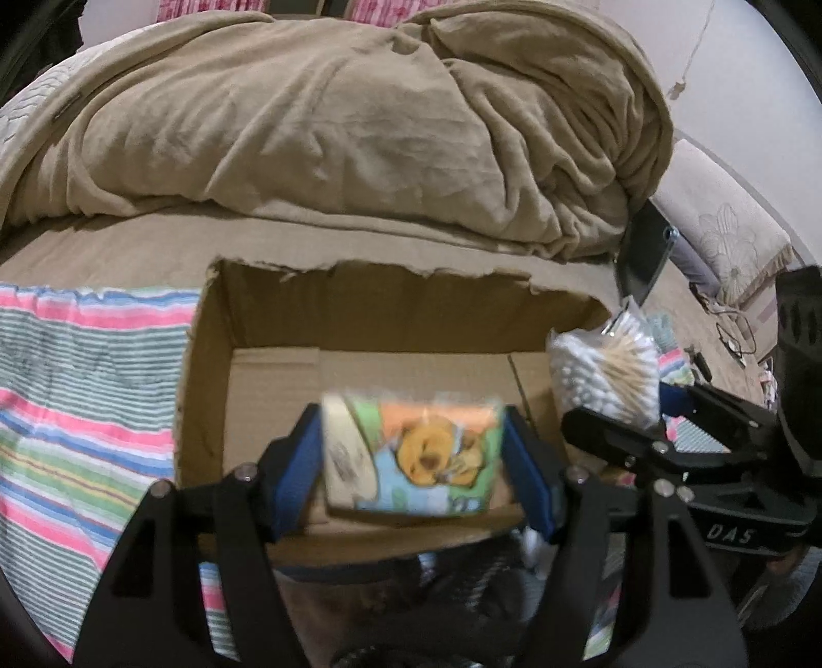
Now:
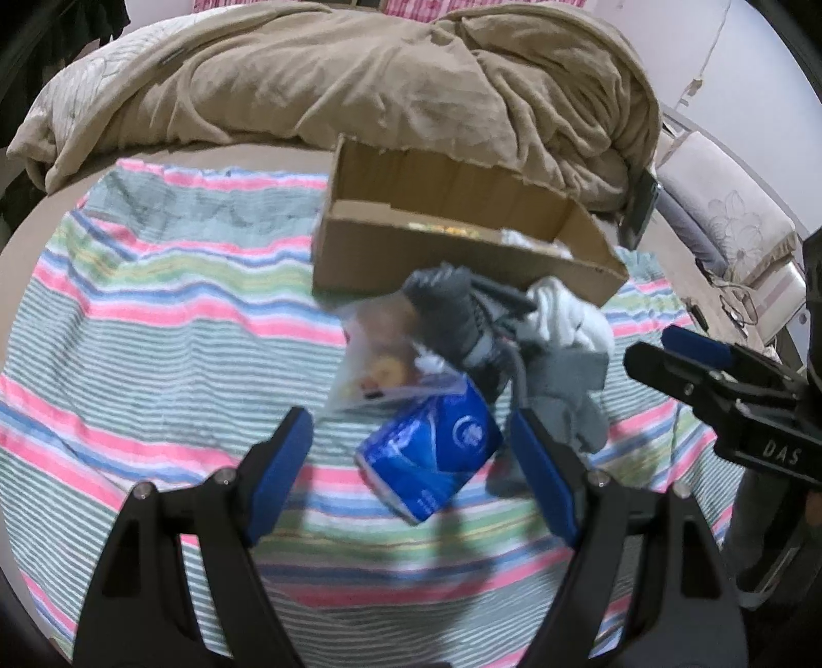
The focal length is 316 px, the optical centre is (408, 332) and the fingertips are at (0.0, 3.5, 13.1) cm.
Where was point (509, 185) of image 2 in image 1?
[509, 295]
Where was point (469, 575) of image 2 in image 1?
out of view
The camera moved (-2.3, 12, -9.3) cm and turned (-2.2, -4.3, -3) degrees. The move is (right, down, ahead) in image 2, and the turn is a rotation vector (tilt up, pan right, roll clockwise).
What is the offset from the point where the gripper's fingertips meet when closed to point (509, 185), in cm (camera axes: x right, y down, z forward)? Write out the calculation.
Same point in image 1: (509, 295)
Lens distortion: too large to triangulate
Depth by eye ≈ 27.5 cm
Right of the camera ≈ 9.9 cm
Down from the camera ≈ -14.5 cm
From the fingertips = (right, down, depth) - fingertips = (9.9, -14.5, 27.5) - (0.0, 3.5, 13.1) = (9.9, -18.0, 14.4) cm
Between the fingers? no
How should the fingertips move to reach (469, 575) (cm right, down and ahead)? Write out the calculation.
Same point in image 1: out of view, so can't triangulate
Depth by eye ≈ 14.7 cm
Right of the camera ≈ 3.7 cm
Down from the camera ≈ 14.8 cm
From the fingertips = (right, down, depth) - fingertips = (3.7, 14.8, 14.7) - (0.0, 3.5, 13.1) = (3.7, 11.3, 1.6) cm
Between the fingers? no
